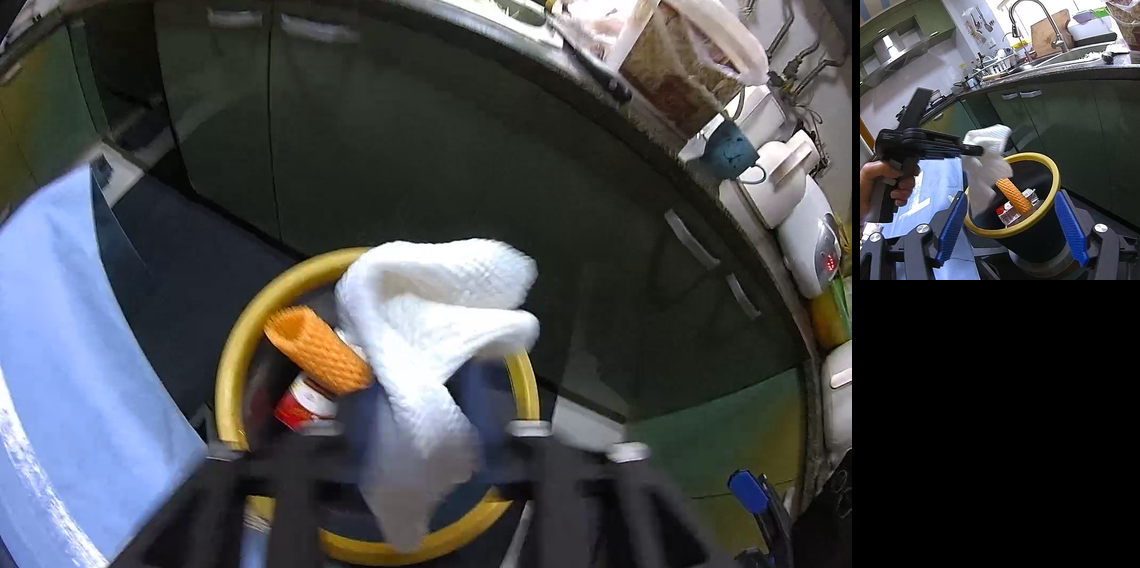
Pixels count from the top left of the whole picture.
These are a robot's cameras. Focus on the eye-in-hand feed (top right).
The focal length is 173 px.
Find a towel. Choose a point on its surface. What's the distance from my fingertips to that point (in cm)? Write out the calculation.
Where the fingertips would meet: pixel (1010, 200), depth ≈ 12.9 cm
Towel: pixel (988, 153), depth ≈ 30.8 cm
Forward = object depth - fingertip depth = 30.8 - 12.9 = 17.9 cm
Right of the fingertips ≈ -3.8 cm
Down from the fingertips ≈ -3.7 cm
Distance = sqrt(forward^2 + right^2 + down^2) = sqrt(17.9^2 + (-3.8)^2 + (-3.7)^2) = 18.7 cm
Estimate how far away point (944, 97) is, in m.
1.885
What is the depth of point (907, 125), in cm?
21.7
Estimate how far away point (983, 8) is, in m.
1.214
